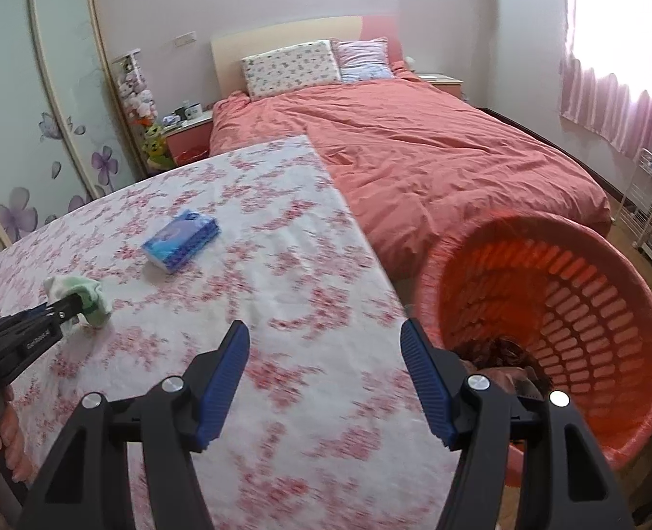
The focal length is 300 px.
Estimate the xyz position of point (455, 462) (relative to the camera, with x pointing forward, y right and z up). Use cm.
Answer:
(12.4, 7.0, -10.8)

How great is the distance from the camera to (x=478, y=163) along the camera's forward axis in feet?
2.69

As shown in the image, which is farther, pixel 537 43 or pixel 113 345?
pixel 537 43

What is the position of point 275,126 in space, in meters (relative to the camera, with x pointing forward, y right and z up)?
(1.288, -0.239, 0.654)

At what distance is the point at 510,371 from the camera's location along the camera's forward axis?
13.72 inches

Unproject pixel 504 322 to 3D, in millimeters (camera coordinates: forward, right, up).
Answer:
(363, 255, -84)

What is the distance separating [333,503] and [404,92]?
6.278 ft

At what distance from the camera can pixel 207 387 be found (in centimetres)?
7.6

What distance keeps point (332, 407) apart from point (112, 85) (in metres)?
2.67

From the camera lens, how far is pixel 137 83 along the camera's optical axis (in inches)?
61.24

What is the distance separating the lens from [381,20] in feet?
5.81

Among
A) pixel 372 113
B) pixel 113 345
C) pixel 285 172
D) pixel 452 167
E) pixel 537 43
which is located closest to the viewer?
pixel 113 345

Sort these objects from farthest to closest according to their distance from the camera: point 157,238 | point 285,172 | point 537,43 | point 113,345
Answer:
point 537,43 > point 285,172 > point 157,238 > point 113,345

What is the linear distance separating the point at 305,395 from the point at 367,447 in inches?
1.95

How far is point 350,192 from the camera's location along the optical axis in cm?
76.3

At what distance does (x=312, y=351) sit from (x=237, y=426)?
6.9 cm

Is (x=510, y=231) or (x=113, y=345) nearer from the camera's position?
(x=113, y=345)

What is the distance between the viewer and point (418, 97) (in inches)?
58.06

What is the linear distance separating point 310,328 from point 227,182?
261 millimetres

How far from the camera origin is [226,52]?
66.75 inches

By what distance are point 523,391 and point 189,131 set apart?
2.22 m

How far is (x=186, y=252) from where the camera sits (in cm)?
26.2

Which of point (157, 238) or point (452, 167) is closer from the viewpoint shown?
point (157, 238)
